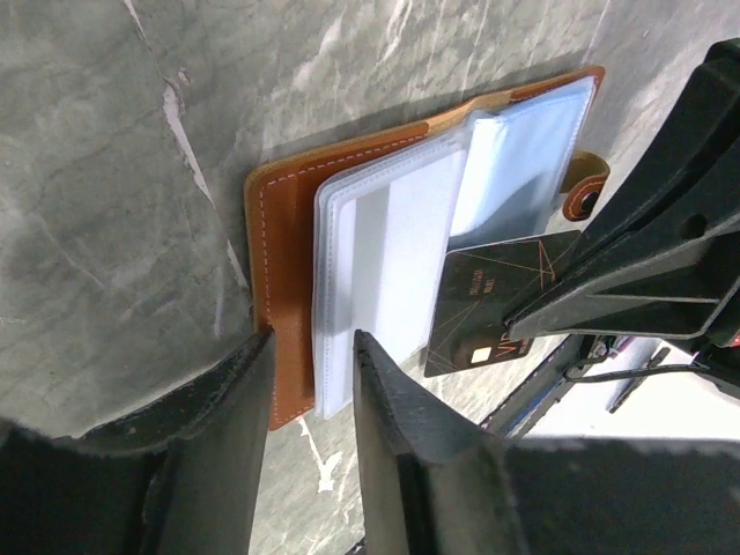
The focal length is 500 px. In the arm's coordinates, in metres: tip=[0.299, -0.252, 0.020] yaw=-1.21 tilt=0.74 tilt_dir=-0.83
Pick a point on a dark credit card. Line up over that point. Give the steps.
Dark credit card: at (497, 274)
Spot straight below the gripper: (301, 330)
Offset right in the image: about 0.089 m
Offset up in the image: about -0.013 m, ignoring height (the point only appears above the landing spot because of the viewpoint)
Image right, in the arm's axes = (cos(yaw), sin(yaw)) = (cos(-1.21), sin(-1.21)) = (0.353, -0.936)
Image up, in the arm's axes = (-sin(yaw), cos(yaw)) = (0.936, 0.353)
Move = offset right * image right + offset up * image up = 0.089 * (0.353, -0.936) + (-0.013) * (0.936, 0.353) = (0.019, -0.088) m
New position = tip + move = (0.299, -0.252) + (0.019, -0.088) = (0.318, -0.340) m
Length of the move = sqrt(0.019^2 + (-0.088)^2) = 0.090 m
Lined up before the move (within 0.02 m)? 0.090 >= 0.02, so no
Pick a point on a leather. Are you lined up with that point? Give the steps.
Leather: at (283, 184)
Spot straight below the gripper: (301, 330)
Offset right in the image: about -0.005 m
Offset up in the image: about 0.050 m
Image right, in the arm's axes = (cos(yaw), sin(yaw)) = (cos(-1.21), sin(-1.21)) = (0.353, -0.936)
Image up, in the arm's axes = (-sin(yaw), cos(yaw)) = (0.936, 0.353)
Move = offset right * image right + offset up * image up = -0.005 * (0.353, -0.936) + 0.050 * (0.936, 0.353) = (0.045, 0.022) m
New position = tip + move = (0.299, -0.252) + (0.045, 0.022) = (0.344, -0.230) m
Length of the move = sqrt(0.045^2 + 0.022^2) = 0.050 m
Lined up (within 0.02 m)? 0.050 >= 0.02, so no
